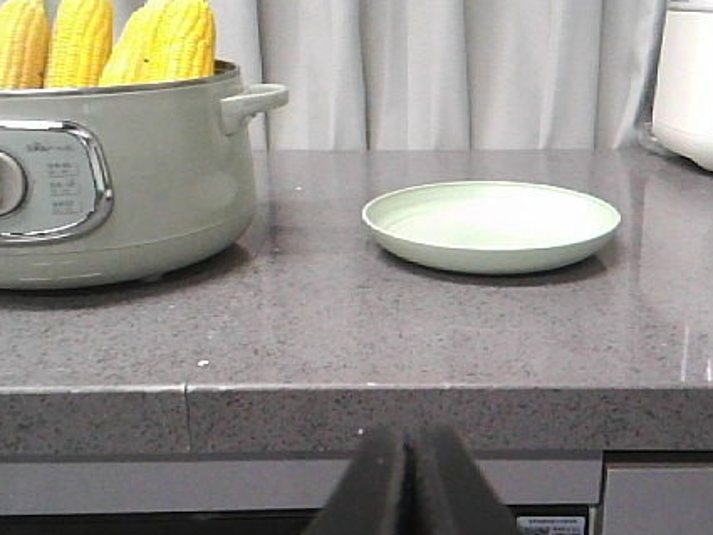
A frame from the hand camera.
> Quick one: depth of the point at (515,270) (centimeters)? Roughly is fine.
57
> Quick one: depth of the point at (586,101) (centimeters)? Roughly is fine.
102
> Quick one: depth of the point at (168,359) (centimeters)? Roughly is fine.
48
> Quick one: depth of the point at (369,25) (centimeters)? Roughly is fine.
101
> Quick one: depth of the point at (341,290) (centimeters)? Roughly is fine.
57
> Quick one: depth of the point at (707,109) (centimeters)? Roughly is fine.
83
